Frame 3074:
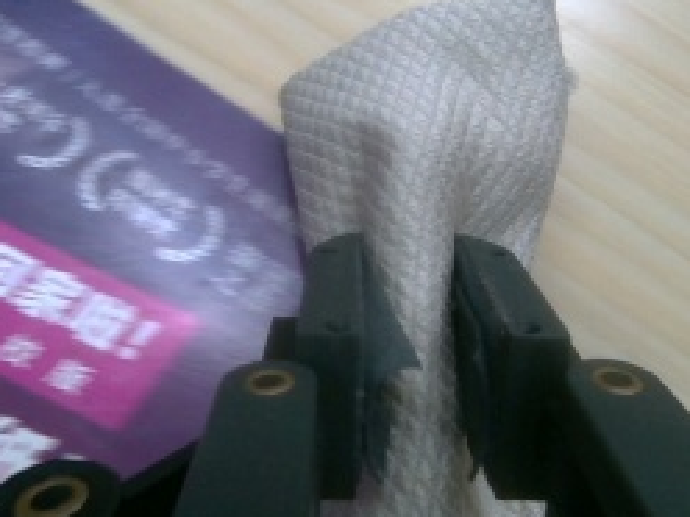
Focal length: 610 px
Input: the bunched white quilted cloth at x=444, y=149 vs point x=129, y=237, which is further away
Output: point x=129, y=237
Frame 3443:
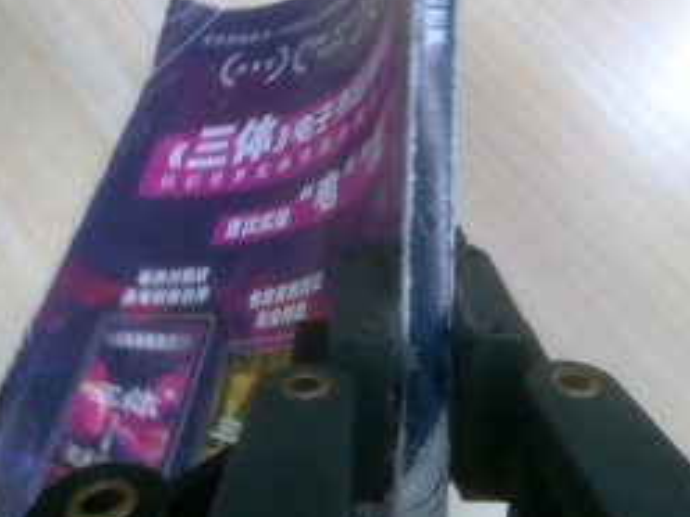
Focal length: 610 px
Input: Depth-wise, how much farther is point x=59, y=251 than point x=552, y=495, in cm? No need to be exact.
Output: 15
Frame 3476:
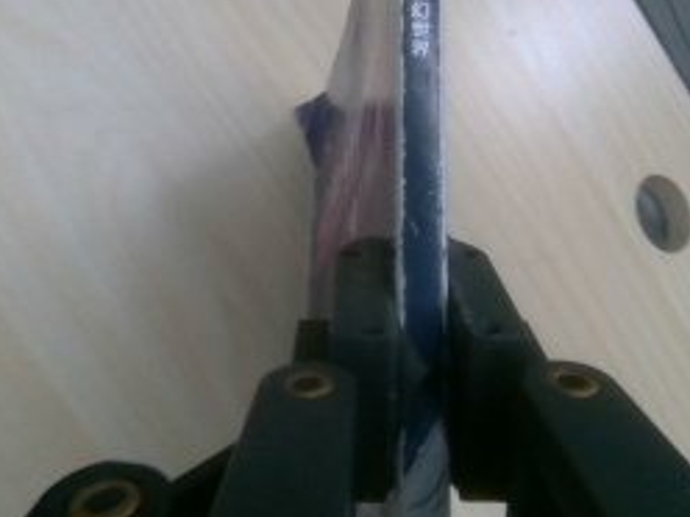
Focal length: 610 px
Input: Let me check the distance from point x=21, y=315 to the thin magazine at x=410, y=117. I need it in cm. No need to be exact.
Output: 18
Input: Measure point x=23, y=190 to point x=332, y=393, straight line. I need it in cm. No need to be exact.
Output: 20
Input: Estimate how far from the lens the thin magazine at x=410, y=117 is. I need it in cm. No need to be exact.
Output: 9
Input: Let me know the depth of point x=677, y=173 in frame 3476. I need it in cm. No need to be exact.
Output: 39
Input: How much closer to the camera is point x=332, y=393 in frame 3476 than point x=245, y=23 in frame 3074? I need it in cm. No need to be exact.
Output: 8
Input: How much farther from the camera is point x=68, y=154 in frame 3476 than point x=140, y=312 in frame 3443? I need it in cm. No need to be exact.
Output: 4
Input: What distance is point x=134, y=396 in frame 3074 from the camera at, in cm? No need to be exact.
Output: 10
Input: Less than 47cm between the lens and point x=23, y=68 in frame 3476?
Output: Yes
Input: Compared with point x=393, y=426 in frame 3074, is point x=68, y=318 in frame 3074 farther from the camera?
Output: Yes
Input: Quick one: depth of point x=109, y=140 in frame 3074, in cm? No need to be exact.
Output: 12
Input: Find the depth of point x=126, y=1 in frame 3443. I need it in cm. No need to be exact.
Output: 25
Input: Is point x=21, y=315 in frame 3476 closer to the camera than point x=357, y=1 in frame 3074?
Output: No
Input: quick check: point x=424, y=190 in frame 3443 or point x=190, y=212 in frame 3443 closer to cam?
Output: point x=424, y=190 in frame 3443
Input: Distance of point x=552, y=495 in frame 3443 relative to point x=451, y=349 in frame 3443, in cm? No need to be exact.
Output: 2
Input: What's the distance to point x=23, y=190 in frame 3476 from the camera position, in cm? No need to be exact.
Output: 22
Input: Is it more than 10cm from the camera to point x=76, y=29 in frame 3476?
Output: Yes
